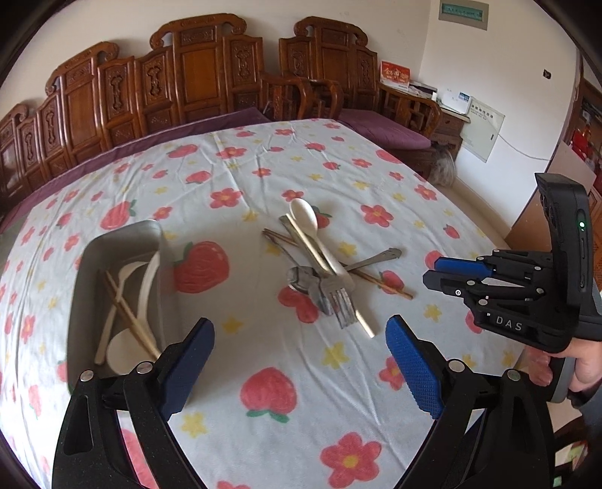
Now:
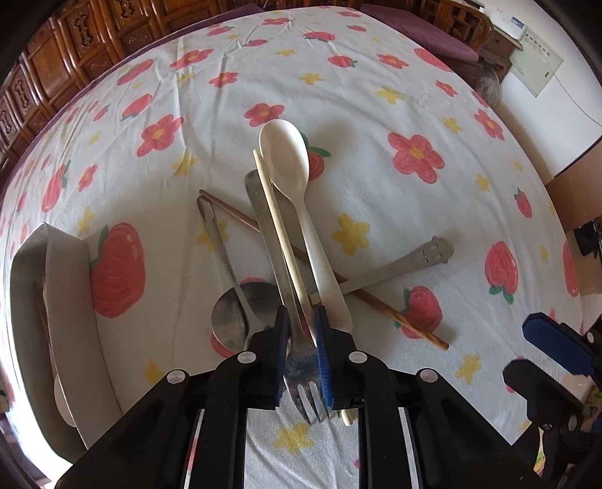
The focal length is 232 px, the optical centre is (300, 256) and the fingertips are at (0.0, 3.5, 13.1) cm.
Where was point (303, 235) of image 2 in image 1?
[321, 250]
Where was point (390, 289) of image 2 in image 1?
[371, 271]
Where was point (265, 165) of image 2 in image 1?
[295, 219]
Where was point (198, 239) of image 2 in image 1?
[266, 250]
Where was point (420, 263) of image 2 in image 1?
[384, 258]
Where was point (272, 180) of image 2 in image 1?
[300, 227]
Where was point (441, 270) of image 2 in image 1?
[397, 262]
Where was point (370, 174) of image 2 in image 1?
[353, 224]
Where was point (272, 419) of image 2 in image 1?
[319, 342]
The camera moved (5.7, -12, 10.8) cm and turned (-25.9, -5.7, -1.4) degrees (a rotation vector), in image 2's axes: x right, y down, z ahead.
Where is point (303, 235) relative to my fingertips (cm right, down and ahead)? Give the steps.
In image 1: (321, 250)
Lens distortion: small
Corrected for the turn = (321, 250) rotated by (25.9, 5.7, 1.4) degrees = (351, 136)
Parallax in y = 136 − 235 = -99 px
Pixels from centre = 136 − 256 = -120 px
Depth = (focal length × move down − pixels from centre × move ahead) ÷ parallax = (232 × (-12) − (-120) × 10.8) ÷ (-99) = (-2784 − (-1296)) ÷ (-99) = -1488 ÷ (-99) = 15.0 cm
Right of the camera = (x − centre x) × depth ÷ focal length = (303 − 300) × 15.0 ÷ 232 = 0.2 cm
Down from the camera = (y − centre y) × depth ÷ focal length = (235 − 256) × 15.0 ÷ 232 = -1.4 cm
Offset = (right, down, depth) − fingertips = (0.2, -1.4, 15.0) − (0.0, 3.5, 13.1) = (0.2, -4.9, 1.9) cm
Would the fingertips close on that exact spot? no
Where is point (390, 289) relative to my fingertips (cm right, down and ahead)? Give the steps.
In image 1: (371, 271)
Lens distortion: small
Corrected for the turn = (371, 271) rotated by (25.9, 5.7, 1.4) degrees = (405, 162)
Parallax in y = 162 − 289 = -127 px
Pixels from centre = 162 − 256 = -94 px
Depth = (focal length × move down − pixels from centre × move ahead) ÷ parallax = (232 × (-12) − (-94) × 10.8) ÷ (-127) = (-2784 − (-1015.2)) ÷ (-127) = -1768.8 ÷ (-127) = 13.9 cm
Right of the camera ≈ 5.7 cm
Down from the camera ≈ 2.1 cm
Offset = (right, down, depth) − fingertips = (5.7, 2.1, 13.9) − (0.0, 3.5, 13.1) = (5.7, -1.4, 0.8) cm
Would the fingertips close on that exact spot? no
